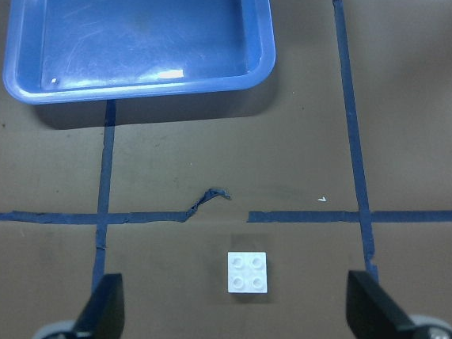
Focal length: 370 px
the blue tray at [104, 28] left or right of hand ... left
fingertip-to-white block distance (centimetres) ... 15.1
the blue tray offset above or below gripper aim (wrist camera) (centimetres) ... up 16.1
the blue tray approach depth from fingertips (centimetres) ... 25.7
